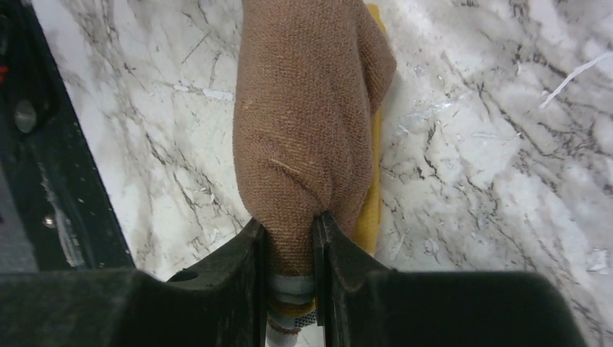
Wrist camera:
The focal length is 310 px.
Q1. Figure out the distance from the fingertips to the brown yellow towel at (318, 63). Report lengths in mm.
A1. 70 millimetres away.

